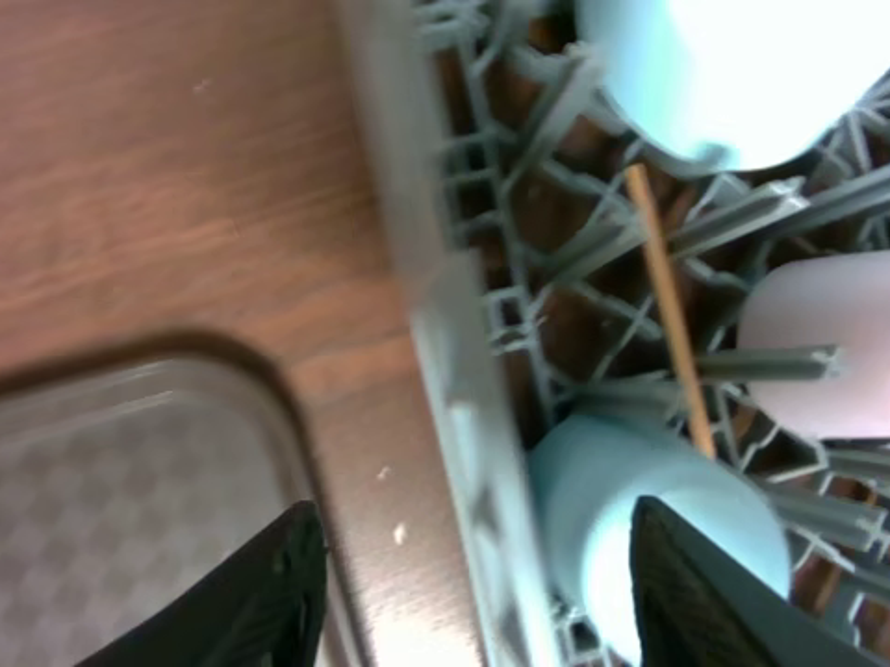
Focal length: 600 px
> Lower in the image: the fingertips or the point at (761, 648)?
The point at (761, 648) is lower in the image.
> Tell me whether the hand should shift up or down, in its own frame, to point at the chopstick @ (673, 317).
Shift down.
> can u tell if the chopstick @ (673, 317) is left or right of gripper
I'd say right.
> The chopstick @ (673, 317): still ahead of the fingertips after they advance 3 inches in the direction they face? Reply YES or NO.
YES
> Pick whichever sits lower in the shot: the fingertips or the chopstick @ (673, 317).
In the shot, the fingertips appear lower than the chopstick @ (673, 317).
